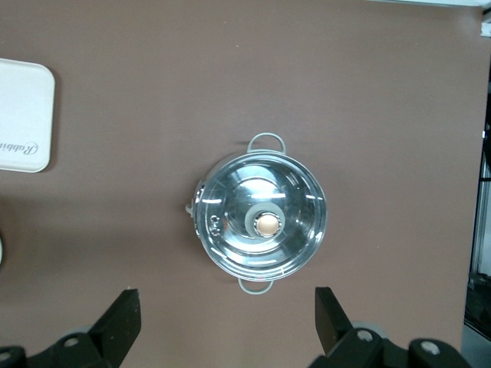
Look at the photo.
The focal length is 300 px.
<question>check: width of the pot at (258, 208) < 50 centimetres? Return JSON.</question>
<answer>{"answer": true}</answer>
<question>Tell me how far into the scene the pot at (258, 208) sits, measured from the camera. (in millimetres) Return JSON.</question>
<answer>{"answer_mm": 513}</answer>
